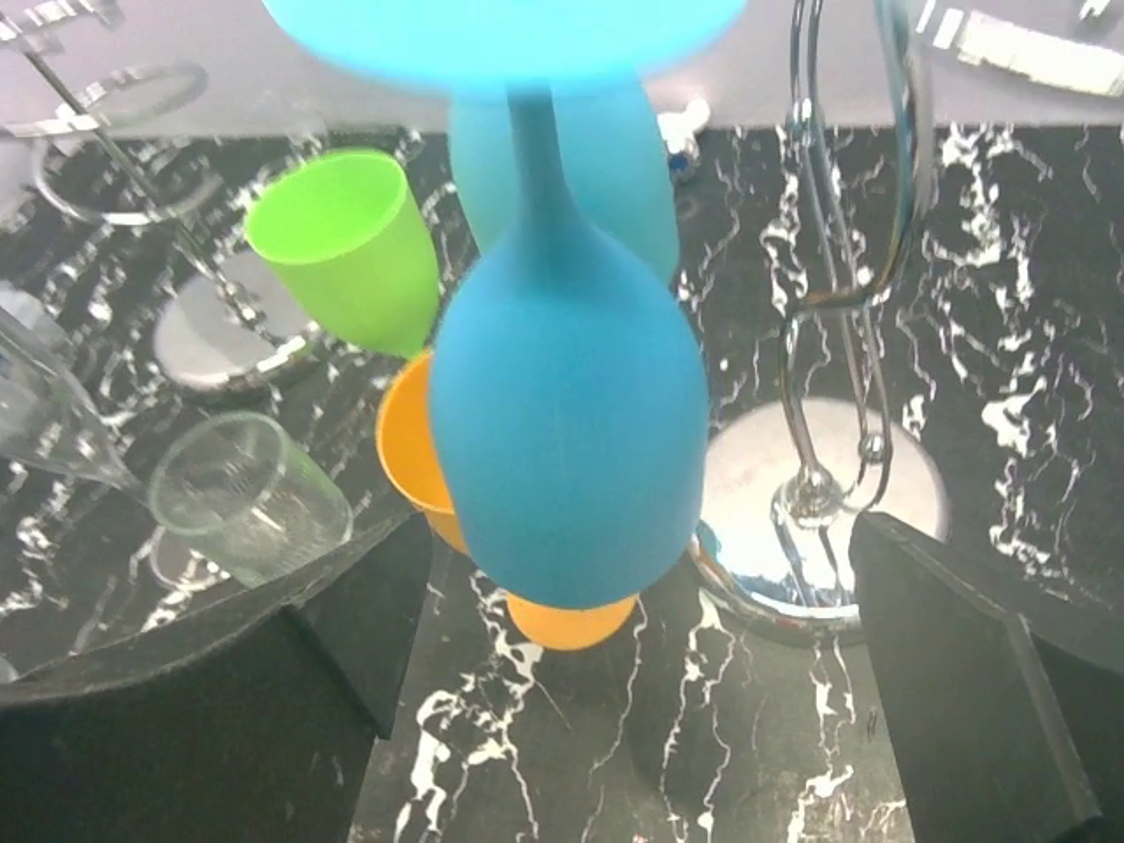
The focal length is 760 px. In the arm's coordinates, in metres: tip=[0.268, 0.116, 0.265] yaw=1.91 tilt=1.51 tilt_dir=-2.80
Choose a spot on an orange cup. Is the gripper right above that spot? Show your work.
Orange cup: pixel (557, 627)
Spot straight below the gripper: (711, 788)
Gap right in the image ≈ -0.076 m
Gap up in the image ≈ 0.081 m
Image right, in the arm's axes = (cos(yaw), sin(yaw)) = (cos(1.91), sin(1.91)) = (-0.333, 0.943)
Image up, in the arm's axes = (-sin(yaw), cos(yaw)) = (-0.943, -0.333)
Move = gap right × image right + gap up × image up = -0.076 × (-0.333, 0.943) + 0.081 × (-0.943, -0.333) = (-0.051, -0.099) m
Goal = tip + move = (0.268, 0.116) + (-0.051, -0.099) = (0.217, 0.017) m
Distance to move = √((-0.051)² + (-0.099)²) = 0.111 m
Lined up (within 0.02 m)? 0.111 ≥ 0.02, so no
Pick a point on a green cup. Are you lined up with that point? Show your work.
Green cup: pixel (334, 227)
Spot straight below the gripper: (711, 788)
Gap right in the image ≈ -0.179 m
Gap up in the image ≈ 0.262 m
Image right, in the arm's axes = (cos(yaw), sin(yaw)) = (cos(1.91), sin(1.91)) = (-0.333, 0.943)
Image up, in the arm's axes = (-sin(yaw), cos(yaw)) = (-0.943, -0.333)
Move = gap right × image right + gap up × image up = -0.179 × (-0.333, 0.943) + 0.262 × (-0.943, -0.333) = (-0.187, -0.256) m
Goal = tip + move = (0.268, 0.116) + (-0.187, -0.256) = (0.081, -0.140) m
Distance to move = √((-0.187)² + (-0.256)²) = 0.317 m
Lined up (within 0.02 m)? 0.317 ≥ 0.02, so no
